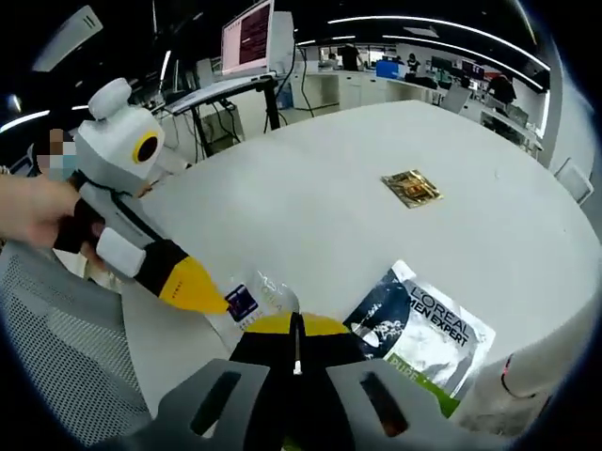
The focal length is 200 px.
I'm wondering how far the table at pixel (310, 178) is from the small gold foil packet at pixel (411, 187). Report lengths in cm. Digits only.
13.2

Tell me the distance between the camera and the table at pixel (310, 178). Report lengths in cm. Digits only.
25.3

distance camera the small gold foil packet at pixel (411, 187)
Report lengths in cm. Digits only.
22.0

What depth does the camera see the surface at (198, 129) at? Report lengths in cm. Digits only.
117.7

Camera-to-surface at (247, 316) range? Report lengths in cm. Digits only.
13.2

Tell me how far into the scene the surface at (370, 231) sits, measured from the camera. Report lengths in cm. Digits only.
18.0

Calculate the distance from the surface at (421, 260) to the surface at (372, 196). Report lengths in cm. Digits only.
9.6

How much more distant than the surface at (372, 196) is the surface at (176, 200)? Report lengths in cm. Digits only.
5.0

